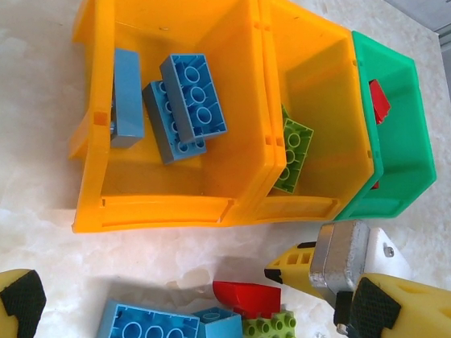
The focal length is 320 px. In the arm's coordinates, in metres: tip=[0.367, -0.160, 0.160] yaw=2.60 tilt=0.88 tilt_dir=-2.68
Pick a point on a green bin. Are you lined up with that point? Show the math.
Green bin: pixel (405, 137)
Where the gripper would land if lowered vertically: (78, 267)
Offset right in the image ≈ 0.332 m
Offset up in the image ≈ 0.138 m
Image right, in the arm's axes = (cos(yaw), sin(yaw)) = (cos(2.60), sin(2.60)) = (-0.857, 0.516)
Image up, in the arm's axes = (-sin(yaw), cos(yaw)) = (-0.516, -0.857)
Move = offset right × image right + offset up × image up = 0.332 × (-0.857, 0.516) + 0.138 × (-0.516, -0.857) = (-0.356, 0.053) m
Target = tip + move = (0.367, -0.160) + (-0.356, 0.053) = (0.011, -0.107) m
Distance to move = √((-0.356)² + 0.053²) = 0.360 m
Lined up (within 0.02 m)? 0.360 ≥ 0.02, so no
